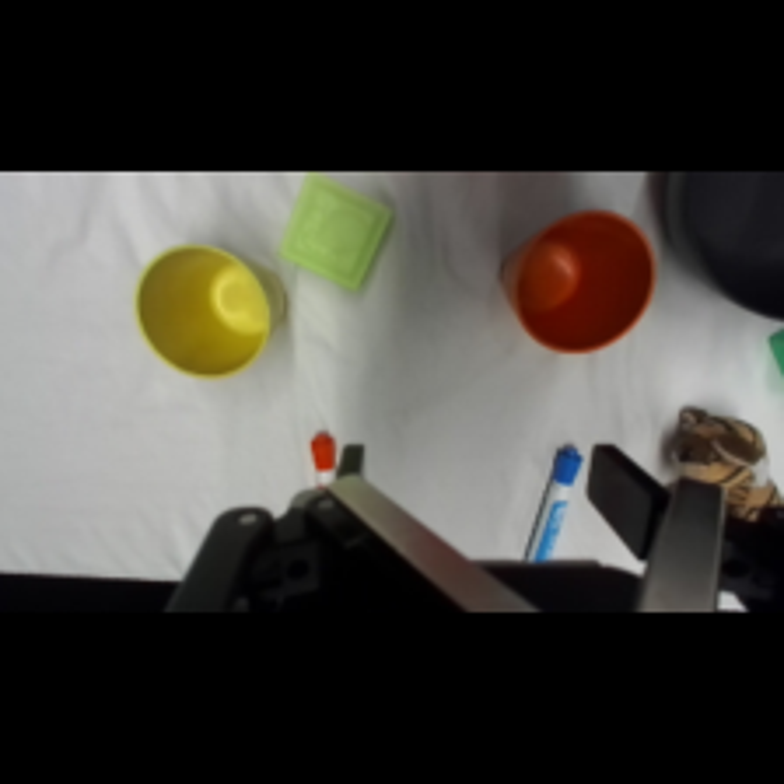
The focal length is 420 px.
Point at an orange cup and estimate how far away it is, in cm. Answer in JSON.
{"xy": [582, 281], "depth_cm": 30.9}
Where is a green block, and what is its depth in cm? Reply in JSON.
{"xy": [341, 232], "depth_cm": 25.7}
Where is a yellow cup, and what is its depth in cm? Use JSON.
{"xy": [208, 309], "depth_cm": 32.2}
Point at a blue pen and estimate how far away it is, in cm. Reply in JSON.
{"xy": [558, 498], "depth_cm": 36.8}
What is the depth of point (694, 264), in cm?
27.5
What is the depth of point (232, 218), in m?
0.309
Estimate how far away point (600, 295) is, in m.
0.290
